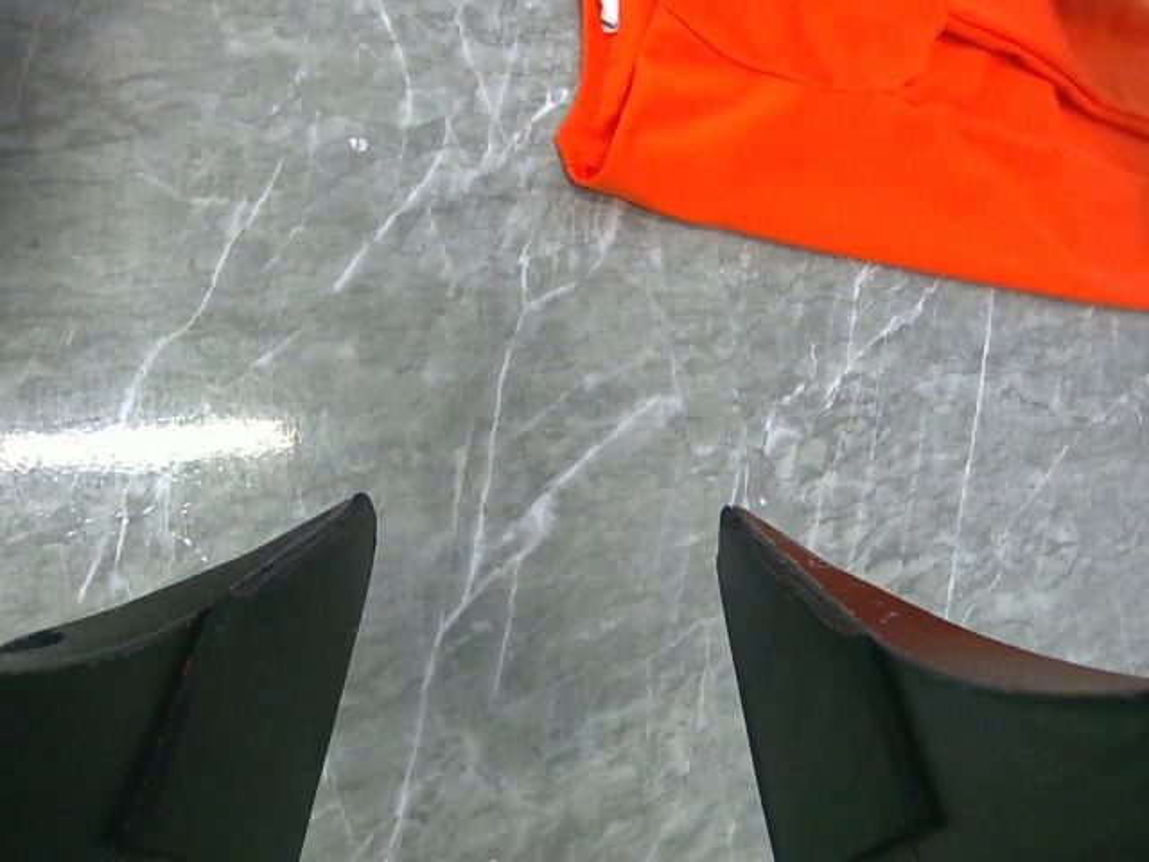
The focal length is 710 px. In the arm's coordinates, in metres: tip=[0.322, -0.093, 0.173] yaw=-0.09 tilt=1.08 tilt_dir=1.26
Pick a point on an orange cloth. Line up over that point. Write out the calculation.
Orange cloth: at (963, 139)
Going straight down, the gripper lands at: (414, 531)
Error right in the image: about 0.322 m
Error up in the image: about 0.250 m
Image right, in the arm's axes = (cos(yaw), sin(yaw)) = (cos(-0.09), sin(-0.09)) = (0.996, -0.090)
Image up, in the arm's axes = (-sin(yaw), cos(yaw)) = (0.090, 0.996)
Move = error right * image right + error up * image up = 0.322 * (0.996, -0.090) + 0.250 * (0.090, 0.996) = (0.343, 0.220) m
Goal = tip + move = (0.322, -0.093) + (0.343, 0.220) = (0.665, 0.127) m
Distance to move = sqrt(0.343^2 + 0.220^2) = 0.407 m
Lined up already (within 0.02 m)? 0.407 >= 0.02, so no
